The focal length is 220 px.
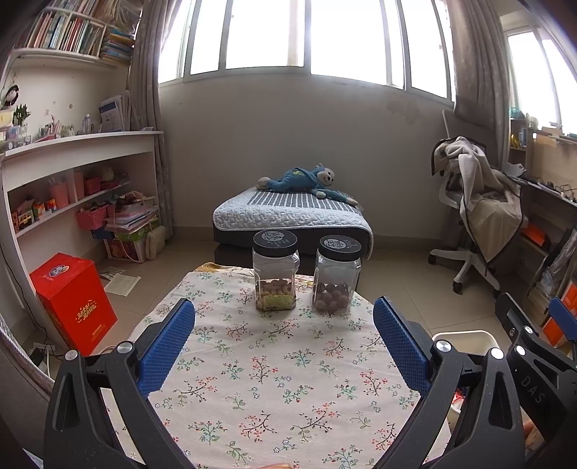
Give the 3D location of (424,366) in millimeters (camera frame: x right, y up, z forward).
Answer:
(53, -48, 62)

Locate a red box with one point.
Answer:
[74, 303]

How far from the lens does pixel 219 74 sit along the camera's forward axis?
1.030 meters

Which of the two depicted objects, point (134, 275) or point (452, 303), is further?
point (134, 275)

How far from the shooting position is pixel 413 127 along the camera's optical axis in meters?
1.091

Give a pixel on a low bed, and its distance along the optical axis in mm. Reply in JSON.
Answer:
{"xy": [292, 217], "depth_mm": 750}

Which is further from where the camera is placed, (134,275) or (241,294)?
(134,275)

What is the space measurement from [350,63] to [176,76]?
1124 millimetres

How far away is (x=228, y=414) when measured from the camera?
0.838 feet

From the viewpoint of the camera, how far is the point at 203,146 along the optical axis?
121.4 centimetres

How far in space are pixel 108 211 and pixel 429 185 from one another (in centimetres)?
200.0

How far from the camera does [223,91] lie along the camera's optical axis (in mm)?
1077

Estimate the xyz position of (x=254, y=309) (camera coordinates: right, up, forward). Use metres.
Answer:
(-0.069, -0.163, 0.493)

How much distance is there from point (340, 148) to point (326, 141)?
89mm

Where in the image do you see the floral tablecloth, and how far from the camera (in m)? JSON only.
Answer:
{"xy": [274, 379], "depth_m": 0.327}

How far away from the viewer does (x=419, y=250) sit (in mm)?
1375

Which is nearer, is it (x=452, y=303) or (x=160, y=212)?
(x=452, y=303)

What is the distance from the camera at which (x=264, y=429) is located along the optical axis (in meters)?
0.238

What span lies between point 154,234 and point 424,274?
1.596 metres

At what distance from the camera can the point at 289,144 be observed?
3.932 ft
